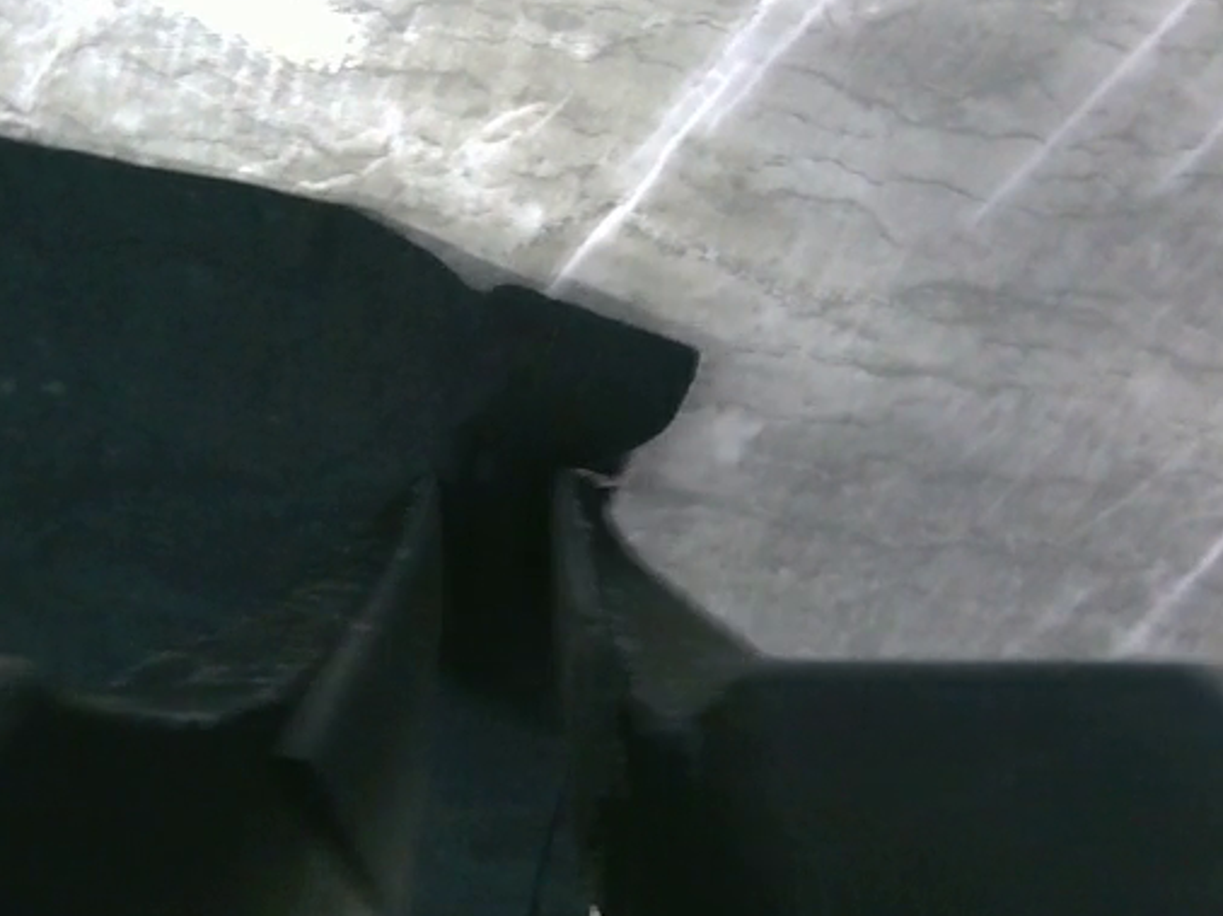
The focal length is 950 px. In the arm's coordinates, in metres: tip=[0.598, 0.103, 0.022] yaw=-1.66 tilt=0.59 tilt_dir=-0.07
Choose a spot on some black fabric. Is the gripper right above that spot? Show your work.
Black fabric: pixel (80, 407)
Spot straight below the gripper: (497, 494)
Gap right in the picture ≈ -0.065 m
Gap up in the picture ≈ 0.014 m
Picture right, in the arm's axes = (cos(yaw), sin(yaw)) = (cos(-1.66), sin(-1.66)) = (-0.089, -0.996)
Picture up, in the arm's axes = (-sin(yaw), cos(yaw)) = (0.996, -0.089)
Move = gap right * picture right + gap up * picture up = -0.065 * (-0.089, -0.996) + 0.014 * (0.996, -0.089) = (0.020, 0.063) m
Target = tip + move = (0.598, 0.103) + (0.020, 0.063) = (0.618, 0.166) m
Length of the move = sqrt(0.020^2 + 0.063^2) = 0.066 m
Lined up (within 0.02 m)? 0.066 >= 0.02, so no
